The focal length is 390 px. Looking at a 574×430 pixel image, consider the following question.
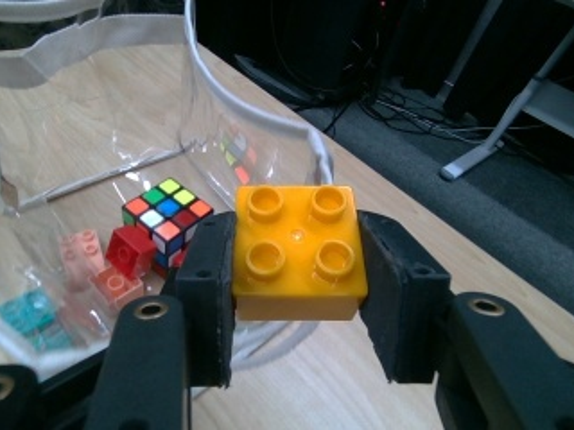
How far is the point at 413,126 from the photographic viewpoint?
1931 millimetres

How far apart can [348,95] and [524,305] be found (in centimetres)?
160.6

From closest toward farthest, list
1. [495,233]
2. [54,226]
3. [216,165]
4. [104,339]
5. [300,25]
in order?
[104,339] < [54,226] < [216,165] < [495,233] < [300,25]

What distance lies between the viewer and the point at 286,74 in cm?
183.0

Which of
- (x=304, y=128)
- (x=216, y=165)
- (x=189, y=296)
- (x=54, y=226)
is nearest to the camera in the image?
(x=189, y=296)

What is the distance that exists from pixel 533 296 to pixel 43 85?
501 mm

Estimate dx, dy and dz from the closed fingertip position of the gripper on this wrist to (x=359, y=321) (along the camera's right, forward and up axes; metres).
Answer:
(0.064, 0.250, -0.091)

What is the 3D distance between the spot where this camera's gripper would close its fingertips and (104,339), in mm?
247

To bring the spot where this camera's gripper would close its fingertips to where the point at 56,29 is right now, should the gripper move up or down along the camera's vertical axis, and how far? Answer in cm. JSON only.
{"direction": "up", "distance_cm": 12.8}

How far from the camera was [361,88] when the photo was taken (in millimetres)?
1895

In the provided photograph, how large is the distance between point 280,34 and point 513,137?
1.223m

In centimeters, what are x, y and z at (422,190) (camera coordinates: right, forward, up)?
(54.0, 160.1, 9.7)

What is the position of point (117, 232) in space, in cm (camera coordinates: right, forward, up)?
(-13.3, 29.8, -1.3)

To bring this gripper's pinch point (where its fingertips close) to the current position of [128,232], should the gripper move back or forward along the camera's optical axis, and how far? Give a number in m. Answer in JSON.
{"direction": "forward", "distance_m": 0.190}

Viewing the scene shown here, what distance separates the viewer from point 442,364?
72 millimetres

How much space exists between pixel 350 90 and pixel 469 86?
60.3cm

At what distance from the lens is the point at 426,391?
0.333m

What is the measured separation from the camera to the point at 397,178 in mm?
1629

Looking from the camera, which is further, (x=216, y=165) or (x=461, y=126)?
(x=461, y=126)

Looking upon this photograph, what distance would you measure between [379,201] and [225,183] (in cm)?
19.0

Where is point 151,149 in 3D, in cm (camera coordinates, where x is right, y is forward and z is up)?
(-15.9, 44.7, 7.7)

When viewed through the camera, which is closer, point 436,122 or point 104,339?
point 104,339

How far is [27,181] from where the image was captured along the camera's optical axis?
14.89 inches

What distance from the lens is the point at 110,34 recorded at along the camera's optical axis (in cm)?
30.4

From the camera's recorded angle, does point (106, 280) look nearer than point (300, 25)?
Yes

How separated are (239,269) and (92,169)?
38.0 centimetres

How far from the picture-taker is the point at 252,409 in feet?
0.951
